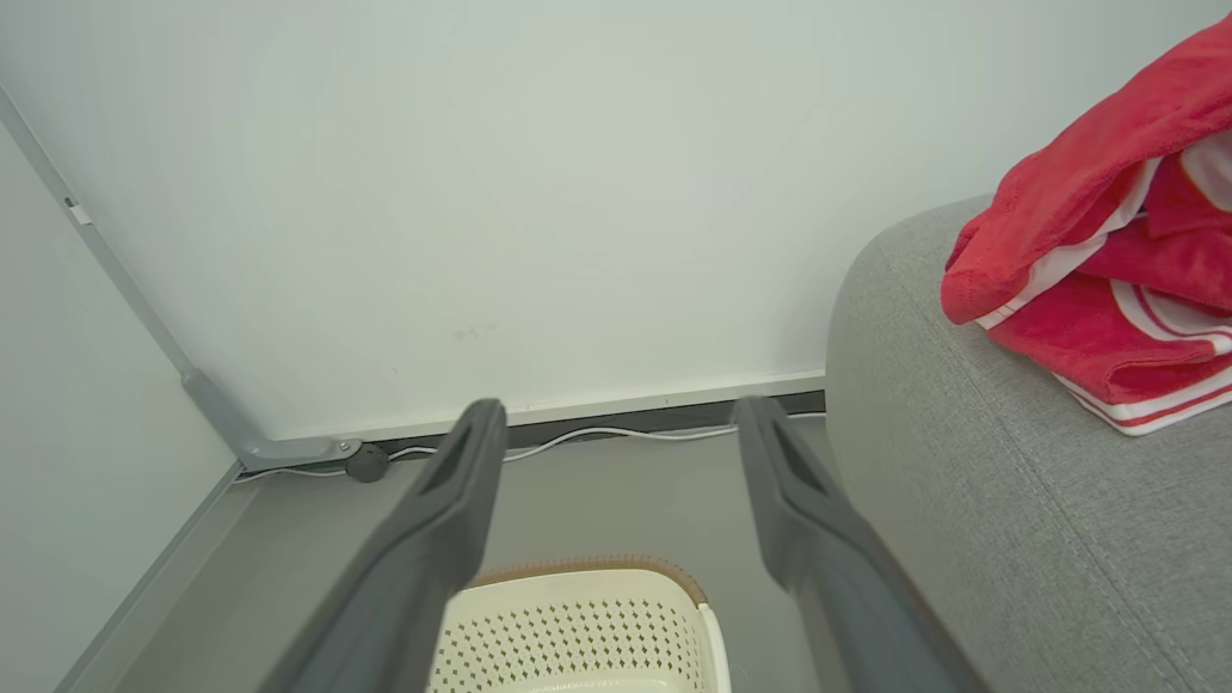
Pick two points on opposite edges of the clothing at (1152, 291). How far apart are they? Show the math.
Physical span ≈ 14.8 cm
Opposite edges: (1152, 63), (1152, 429)
Span in the image = 429 − 63 = 366 px
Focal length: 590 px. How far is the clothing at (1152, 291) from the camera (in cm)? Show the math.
Distance = focal length × physical span ÷ span in the image = 590 × 14.8 ÷ 366 = 23.9 cm
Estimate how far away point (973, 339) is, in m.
0.328
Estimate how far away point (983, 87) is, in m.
0.518
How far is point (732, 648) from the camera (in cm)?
52.2
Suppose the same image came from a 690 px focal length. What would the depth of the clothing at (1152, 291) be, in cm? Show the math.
Distance = focal length × physical span ÷ span in the image = 690 × 14.8 ÷ 366 = 27.9 cm
